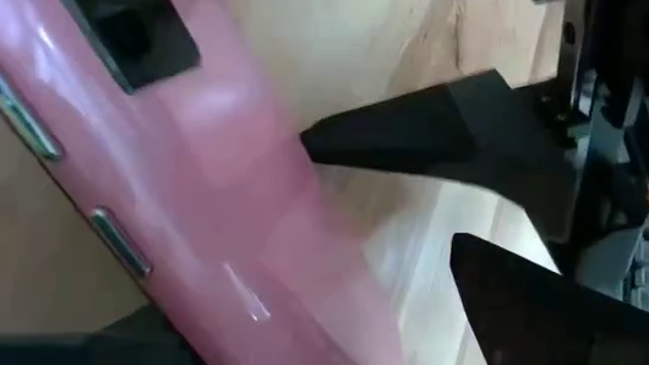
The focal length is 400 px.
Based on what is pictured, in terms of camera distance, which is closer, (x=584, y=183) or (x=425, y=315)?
(x=584, y=183)

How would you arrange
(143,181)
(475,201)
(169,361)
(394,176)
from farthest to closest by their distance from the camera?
(475,201) → (394,176) → (143,181) → (169,361)

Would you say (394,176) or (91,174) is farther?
(394,176)

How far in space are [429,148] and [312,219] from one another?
37mm

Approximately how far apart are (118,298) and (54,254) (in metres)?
0.01

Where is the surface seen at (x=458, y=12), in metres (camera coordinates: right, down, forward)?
(0.058, -0.073, 0.169)

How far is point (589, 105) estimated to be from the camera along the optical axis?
9.9 cm

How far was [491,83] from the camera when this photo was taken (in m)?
0.10

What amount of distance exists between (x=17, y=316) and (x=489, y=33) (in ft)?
0.66

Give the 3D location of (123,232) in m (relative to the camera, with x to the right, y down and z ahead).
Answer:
(-0.034, 0.008, 0.067)

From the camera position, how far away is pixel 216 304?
6.8cm

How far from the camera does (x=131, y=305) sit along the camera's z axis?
0.08m

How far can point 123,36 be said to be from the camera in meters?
0.07

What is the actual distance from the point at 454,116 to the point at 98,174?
8.5cm

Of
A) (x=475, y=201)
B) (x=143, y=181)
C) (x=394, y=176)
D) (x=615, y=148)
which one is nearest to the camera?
(x=143, y=181)

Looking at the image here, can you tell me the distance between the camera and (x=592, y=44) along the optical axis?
9.6 cm

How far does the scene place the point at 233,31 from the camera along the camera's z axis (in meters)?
0.09

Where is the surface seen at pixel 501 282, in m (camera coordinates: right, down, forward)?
(0.037, 0.021, 0.081)

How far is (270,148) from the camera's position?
9.9 cm

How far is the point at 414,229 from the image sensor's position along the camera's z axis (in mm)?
141

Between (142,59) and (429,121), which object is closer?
(142,59)

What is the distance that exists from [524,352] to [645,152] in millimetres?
71

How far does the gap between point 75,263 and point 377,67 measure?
0.10 metres
